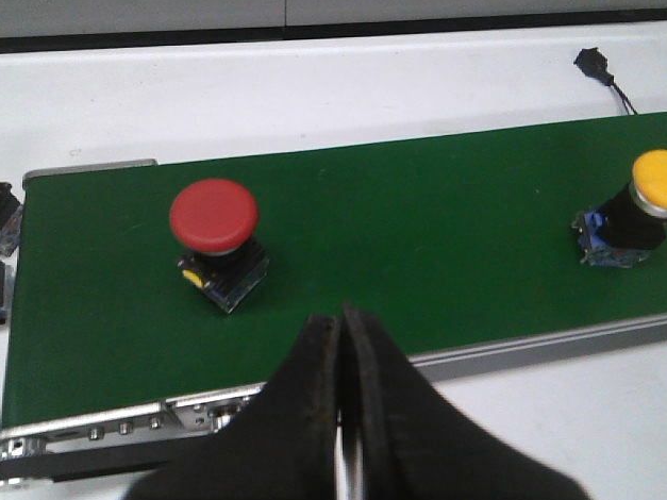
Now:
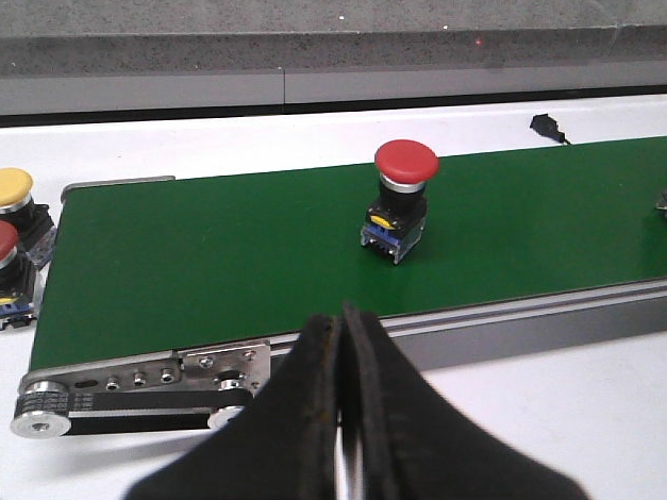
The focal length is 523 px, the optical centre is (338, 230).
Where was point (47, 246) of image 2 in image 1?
[15, 227]
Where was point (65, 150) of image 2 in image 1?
[29, 90]
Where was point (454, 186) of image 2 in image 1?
[486, 172]
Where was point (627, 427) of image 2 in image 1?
[645, 449]
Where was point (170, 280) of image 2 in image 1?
[156, 304]
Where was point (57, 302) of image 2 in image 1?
[27, 336]
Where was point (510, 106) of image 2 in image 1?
[555, 33]
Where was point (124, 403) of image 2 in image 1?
[111, 459]
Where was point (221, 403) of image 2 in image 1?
hidden
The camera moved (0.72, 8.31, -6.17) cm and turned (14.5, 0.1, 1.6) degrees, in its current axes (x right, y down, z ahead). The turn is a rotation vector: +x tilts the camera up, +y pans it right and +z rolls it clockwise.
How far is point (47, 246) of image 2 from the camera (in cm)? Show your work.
In image 1: (15, 227)
Lens distortion: small
With the camera's turn undone = (15, 227) rotated by (-14.5, -0.1, -1.6) degrees = (5, 372)
Disparity in y = 372 − 246 = 126 px
Pixels from centre = 372 − 230 = 142 px
Depth = (focal length × move down − pixels from centre × move ahead) / disparity = (523 × 8.31 − 142 × (-6.17)) / 126 = (4346.13 − (-876.14)) / 126 = 5222.27 / 126 = 41.4 cm
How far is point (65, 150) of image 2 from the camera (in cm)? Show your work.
In image 1: (29, 90)
Lens distortion: small
With the camera's turn undone = (29, 90) rotated by (-14.5, -0.1, -1.6) degrees = (36, 234)
Disparity in y = 234 − 150 = 84 px
Pixels from centre = 234 − 230 = 4 px
Depth = (focal length × move down − pixels from centre × move ahead) / disparity = (523 × 8.31 − 4 × (-6.17)) / 84 = (4346.13 − (-24.68)) / 84 = 4370.81 / 84 = 52.0 cm
